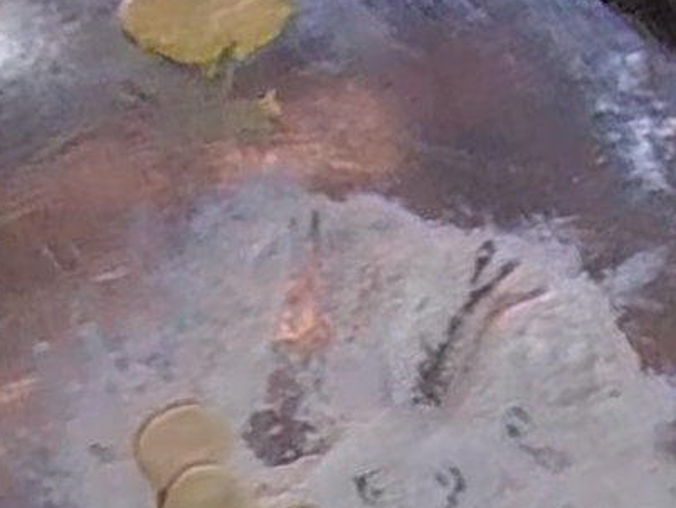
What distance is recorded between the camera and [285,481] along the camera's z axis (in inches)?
23.50

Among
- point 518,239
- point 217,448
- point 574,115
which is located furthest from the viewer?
point 574,115

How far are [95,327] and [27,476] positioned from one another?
10.0 centimetres

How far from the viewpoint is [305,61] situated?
79.7 centimetres

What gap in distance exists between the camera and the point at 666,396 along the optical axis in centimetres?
67.0

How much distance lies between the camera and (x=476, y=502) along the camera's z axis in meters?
0.610

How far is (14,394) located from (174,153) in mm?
206

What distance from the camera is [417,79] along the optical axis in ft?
2.655

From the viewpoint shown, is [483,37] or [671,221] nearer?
[671,221]

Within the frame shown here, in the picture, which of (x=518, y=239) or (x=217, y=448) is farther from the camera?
(x=518, y=239)

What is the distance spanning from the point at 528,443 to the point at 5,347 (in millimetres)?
312

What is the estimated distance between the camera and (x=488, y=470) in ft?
2.038

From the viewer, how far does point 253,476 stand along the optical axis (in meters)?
0.592

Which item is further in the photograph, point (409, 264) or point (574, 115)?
point (574, 115)

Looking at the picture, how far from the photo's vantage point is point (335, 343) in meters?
0.653

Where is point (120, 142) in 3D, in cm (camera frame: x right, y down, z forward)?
(-15.5, -7.9, 74.1)

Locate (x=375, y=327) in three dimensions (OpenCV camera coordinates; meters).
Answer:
(0.022, 0.044, 0.663)

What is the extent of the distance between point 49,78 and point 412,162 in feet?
0.892

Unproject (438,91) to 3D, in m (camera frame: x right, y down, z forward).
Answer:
(0.075, -0.124, 0.806)

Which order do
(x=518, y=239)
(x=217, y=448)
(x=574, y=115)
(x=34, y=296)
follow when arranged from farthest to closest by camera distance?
(x=574, y=115) → (x=518, y=239) → (x=34, y=296) → (x=217, y=448)

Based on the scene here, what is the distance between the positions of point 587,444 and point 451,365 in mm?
87

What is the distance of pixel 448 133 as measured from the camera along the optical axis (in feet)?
2.555

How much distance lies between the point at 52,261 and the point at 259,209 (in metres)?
0.140
